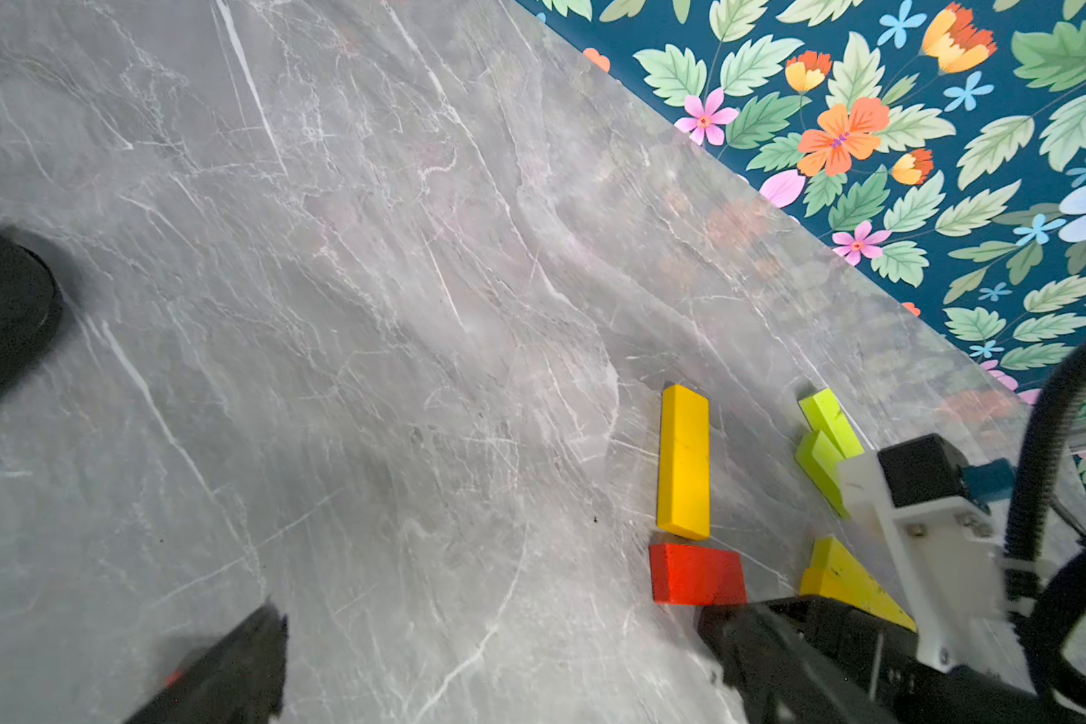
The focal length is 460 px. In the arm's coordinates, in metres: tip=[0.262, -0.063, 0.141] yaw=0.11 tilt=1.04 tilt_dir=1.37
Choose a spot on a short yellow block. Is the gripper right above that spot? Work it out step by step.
Short yellow block: at (817, 455)
Spot straight below the gripper: (381, 632)
Gap right in the image ≈ 0.311 m
Gap up in the image ≈ 0.110 m
Image right, in the arm's axes = (cos(yaw), sin(yaw)) = (cos(0.11), sin(0.11)) = (0.994, 0.110)
Image up, in the arm's axes = (-sin(yaw), cos(yaw)) = (-0.110, 0.994)
Move = gap right · image right + gap up · image up = 0.311 · (0.994, 0.110) + 0.110 · (-0.110, 0.994) = (0.297, 0.144) m
Target = tip + move = (0.262, -0.063) + (0.297, 0.144) = (0.559, 0.081) m
Length of the move = √(0.297² + 0.144²) = 0.330 m
Lined up (within 0.02 m)? 0.330 ≥ 0.02, so no
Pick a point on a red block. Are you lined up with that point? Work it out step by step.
Red block: at (694, 575)
Spot straight below the gripper: (381, 632)
Gap right in the image ≈ 0.169 m
Gap up in the image ≈ 0.025 m
Image right, in the arm's axes = (cos(yaw), sin(yaw)) = (cos(0.11), sin(0.11)) = (0.994, 0.110)
Image up, in the arm's axes = (-sin(yaw), cos(yaw)) = (-0.110, 0.994)
Move = gap right · image right + gap up · image up = 0.169 · (0.994, 0.110) + 0.025 · (-0.110, 0.994) = (0.165, 0.043) m
Target = tip + move = (0.262, -0.063) + (0.165, 0.043) = (0.427, -0.020) m
Length of the move = √(0.165² + 0.043²) = 0.171 m
Lined up (within 0.02 m)? 0.171 ≥ 0.02, so no
